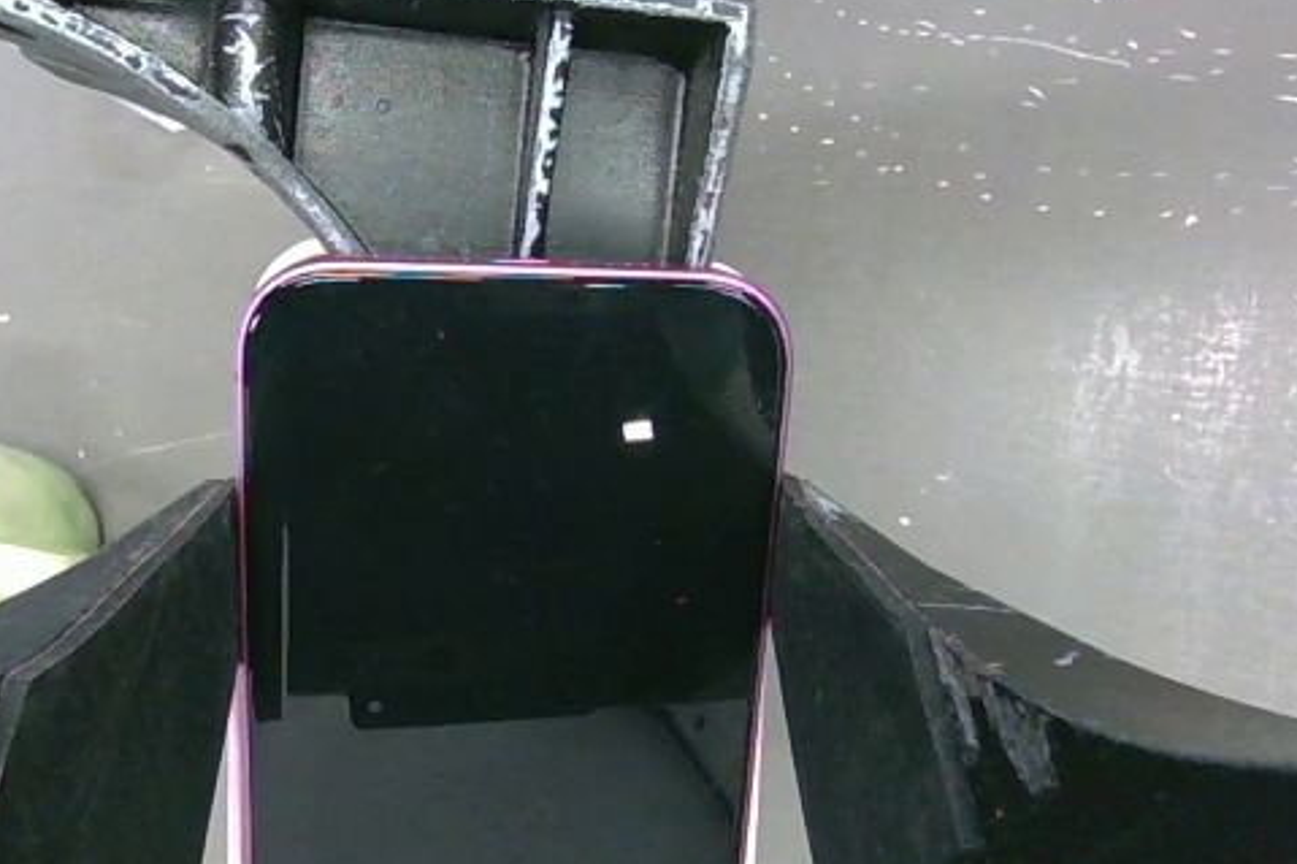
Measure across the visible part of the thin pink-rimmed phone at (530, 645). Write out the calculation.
Physical size ≈ 6.8 cm
Edge pixels: (244, 638), (761, 652)
Size in the image = √((761 - 244)² + (652 - 638)²) = 517 px
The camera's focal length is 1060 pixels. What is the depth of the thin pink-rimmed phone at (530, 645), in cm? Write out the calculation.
Depth = focal length · physical size / size in the image = 1060 · 6.8 / 517 = 13.9 cm
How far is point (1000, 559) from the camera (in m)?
0.28
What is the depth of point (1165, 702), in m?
0.07
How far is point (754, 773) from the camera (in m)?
0.14
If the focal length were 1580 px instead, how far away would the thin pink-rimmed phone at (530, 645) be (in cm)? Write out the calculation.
Depth = focal length · physical size / size in the image = 1580 · 6.8 / 517 = 20.8 cm
